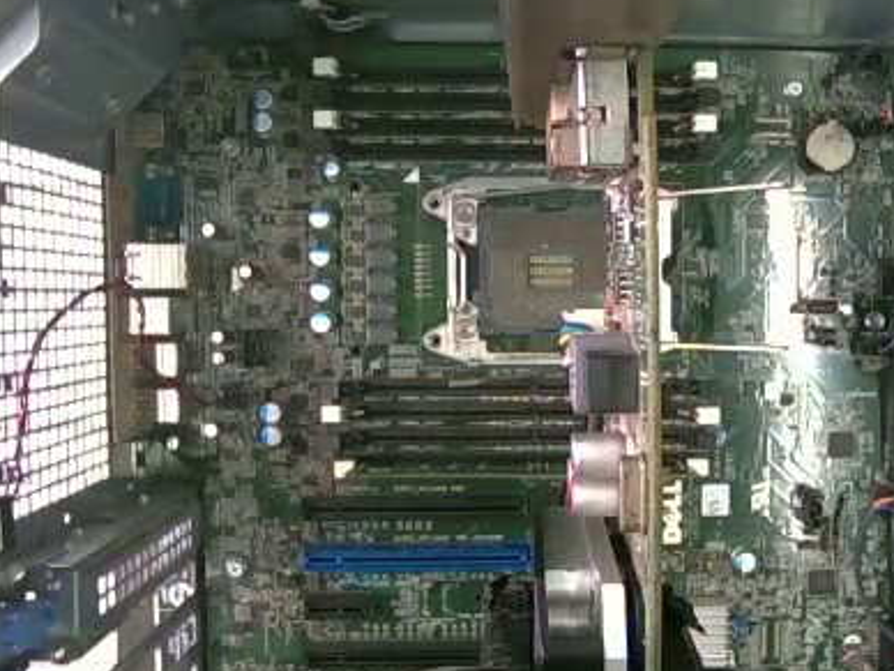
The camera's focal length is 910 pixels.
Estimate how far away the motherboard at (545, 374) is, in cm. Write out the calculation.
True span ≈ 29.2 cm
Opposite edges: (155, 379), (881, 371)
Span in the image = √((881 − 155)² + (379 − 371)²) = 726 px
Depth = focal length × true span ÷ span in the image = 910 × 29.2 ÷ 726 = 36.6 cm
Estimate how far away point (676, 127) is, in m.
0.36
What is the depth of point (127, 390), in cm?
34.2
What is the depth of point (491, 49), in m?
0.36
